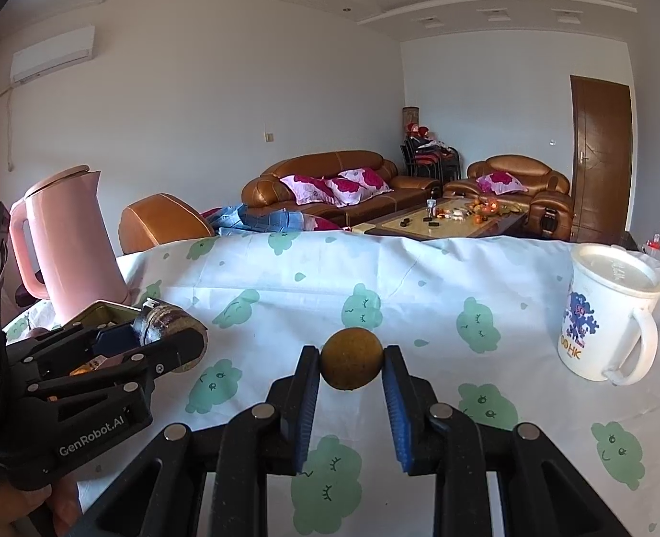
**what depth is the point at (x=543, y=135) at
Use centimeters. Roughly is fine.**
Approximately 276 centimetres

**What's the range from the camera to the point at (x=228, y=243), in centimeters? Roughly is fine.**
Approximately 40 centimetres

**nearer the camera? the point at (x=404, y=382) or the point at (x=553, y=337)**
The point at (x=404, y=382)

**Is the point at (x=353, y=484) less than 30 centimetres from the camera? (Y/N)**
Y

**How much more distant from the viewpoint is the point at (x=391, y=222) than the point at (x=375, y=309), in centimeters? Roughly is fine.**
Approximately 145 centimetres

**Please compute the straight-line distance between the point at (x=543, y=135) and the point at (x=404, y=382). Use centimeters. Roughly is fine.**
Approximately 420 centimetres

